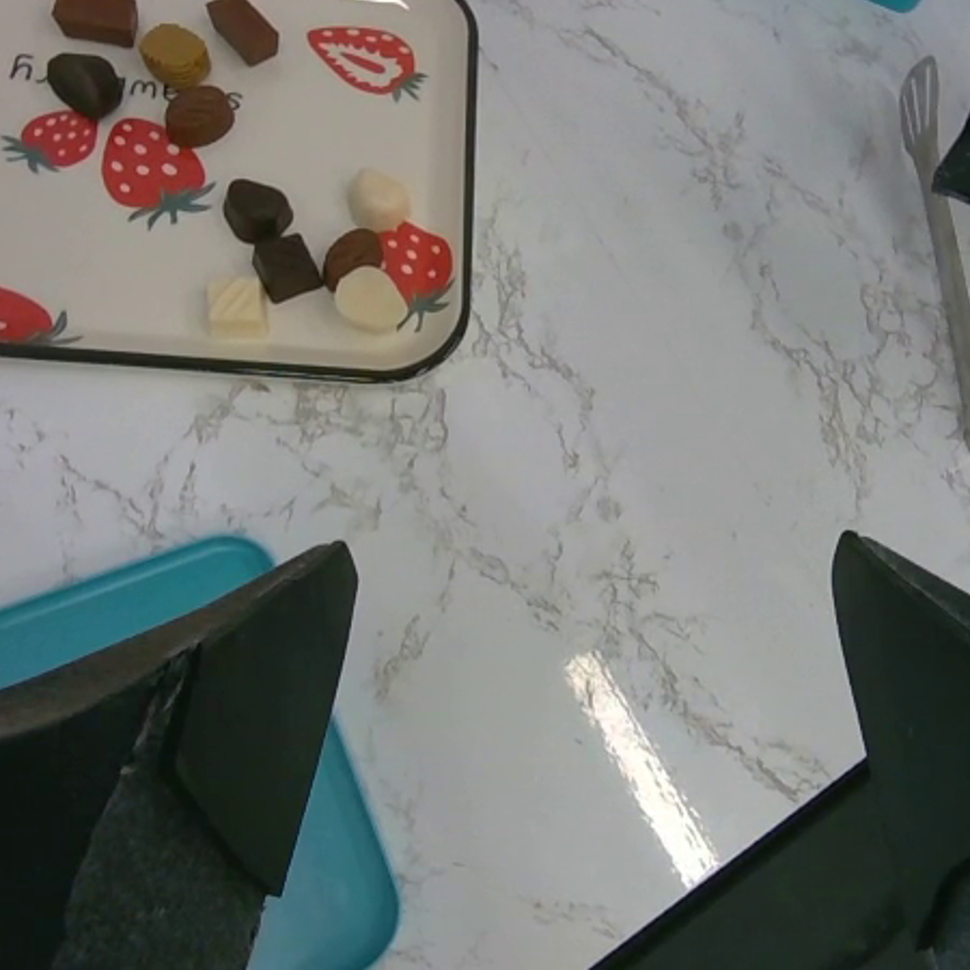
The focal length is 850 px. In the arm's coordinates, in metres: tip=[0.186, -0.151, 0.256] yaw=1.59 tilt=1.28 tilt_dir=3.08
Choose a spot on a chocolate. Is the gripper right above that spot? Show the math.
Chocolate: pixel (238, 22)
Going straight down, the gripper lands at: (459, 706)
Error right in the picture ≈ -0.138 m
Error up in the picture ≈ 0.341 m
Picture right, in the arm's axes = (cos(yaw), sin(yaw)) = (cos(1.59), sin(1.59)) = (-0.019, 1.000)
Picture up, in the arm's axes = (-sin(yaw), cos(yaw)) = (-1.000, -0.019)
Move = error right × picture right + error up × picture up = -0.138 × (-0.019, 1.000) + 0.341 × (-1.000, -0.019) = (-0.338, -0.144) m
New position = tip + move = (0.186, -0.151) + (-0.338, -0.144) = (-0.152, -0.295) m
Distance to move = √((-0.338)² + (-0.144)²) = 0.367 m
Lined up (within 0.02 m)? 0.367 ≥ 0.02, so no
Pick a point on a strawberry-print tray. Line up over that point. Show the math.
Strawberry-print tray: pixel (72, 238)
Going straight down, the gripper lands at: (459, 706)
Error right in the picture ≈ -0.195 m
Error up in the picture ≈ 0.207 m
Picture right, in the arm's axes = (cos(yaw), sin(yaw)) = (cos(1.59), sin(1.59)) = (-0.019, 1.000)
Picture up, in the arm's axes = (-sin(yaw), cos(yaw)) = (-1.000, -0.019)
Move = error right × picture right + error up × picture up = -0.195 × (-0.019, 1.000) + 0.207 × (-1.000, -0.019) = (-0.203, -0.199) m
New position = tip + move = (0.186, -0.151) + (-0.203, -0.199) = (-0.017, -0.350) m
Distance to move = √((-0.203)² + (-0.199)²) = 0.284 m
Lined up before moving (within 0.02 m)? 0.284 ≥ 0.02, so no
